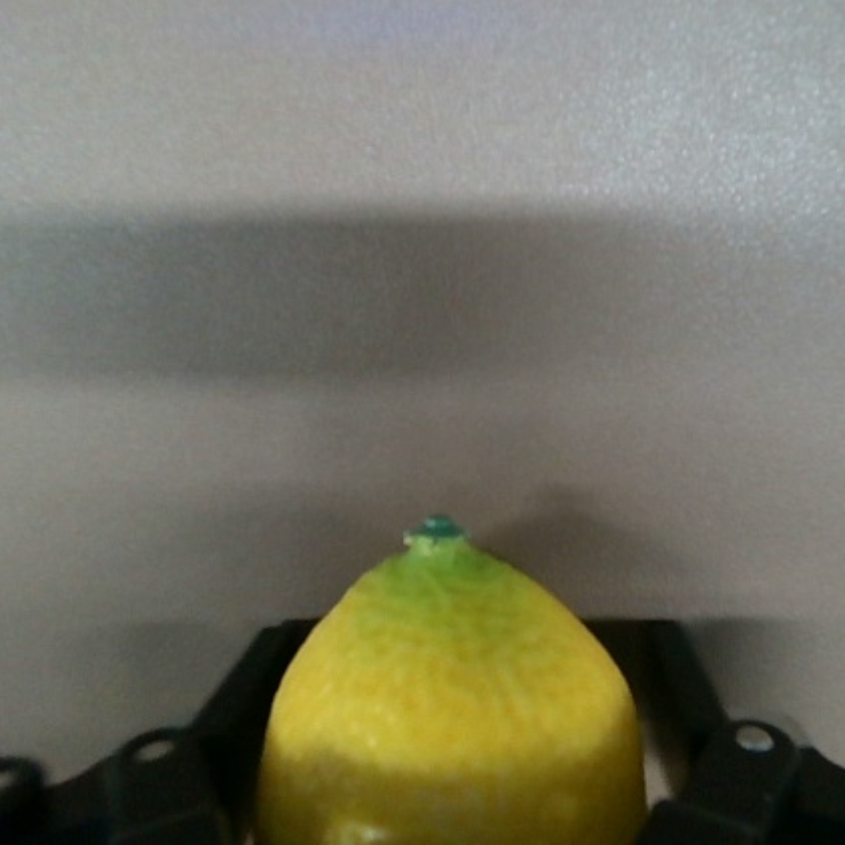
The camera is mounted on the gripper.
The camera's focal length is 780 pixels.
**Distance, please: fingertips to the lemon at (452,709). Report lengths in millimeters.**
I estimate 66 millimeters.

